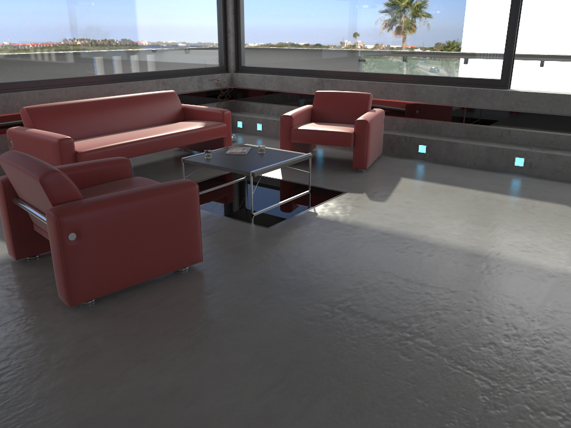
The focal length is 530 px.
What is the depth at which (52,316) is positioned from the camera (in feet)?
10.7

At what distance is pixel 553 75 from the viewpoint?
8584mm

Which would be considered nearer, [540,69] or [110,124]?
[110,124]

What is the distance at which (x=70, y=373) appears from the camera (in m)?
2.73

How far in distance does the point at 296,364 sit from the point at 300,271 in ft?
3.79

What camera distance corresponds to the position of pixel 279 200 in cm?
553

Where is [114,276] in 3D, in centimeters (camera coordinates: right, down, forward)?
(-112, 41, 344)

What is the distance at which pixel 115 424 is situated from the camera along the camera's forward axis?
2375 mm

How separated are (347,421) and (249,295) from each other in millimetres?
1315

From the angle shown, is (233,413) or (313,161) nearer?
(233,413)

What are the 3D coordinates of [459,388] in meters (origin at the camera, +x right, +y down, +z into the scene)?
(0.87, 0.87, 2.63)

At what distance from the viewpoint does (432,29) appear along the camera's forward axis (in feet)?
24.0

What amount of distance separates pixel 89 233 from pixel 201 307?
838 millimetres

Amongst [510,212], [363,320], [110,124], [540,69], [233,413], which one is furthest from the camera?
[540,69]

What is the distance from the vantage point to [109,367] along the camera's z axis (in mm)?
2769

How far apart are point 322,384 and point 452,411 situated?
629mm

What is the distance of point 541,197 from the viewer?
5661 mm

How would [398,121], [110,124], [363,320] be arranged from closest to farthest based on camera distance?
[363,320]
[110,124]
[398,121]

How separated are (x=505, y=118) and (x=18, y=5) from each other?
626 cm

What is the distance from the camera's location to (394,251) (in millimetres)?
4250

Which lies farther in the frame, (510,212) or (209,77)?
(209,77)

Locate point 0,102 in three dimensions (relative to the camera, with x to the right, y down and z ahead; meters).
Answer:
(-3.40, -1.33, 6.25)

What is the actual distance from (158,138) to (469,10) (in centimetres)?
439
